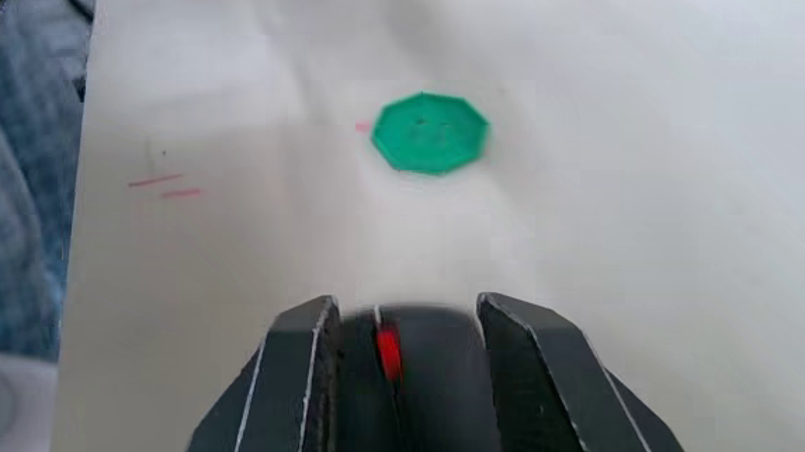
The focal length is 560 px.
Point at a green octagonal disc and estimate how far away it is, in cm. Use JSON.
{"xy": [426, 134], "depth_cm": 23.3}
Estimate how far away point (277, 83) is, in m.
0.270
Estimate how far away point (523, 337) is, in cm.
7.5
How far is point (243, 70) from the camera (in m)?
0.278
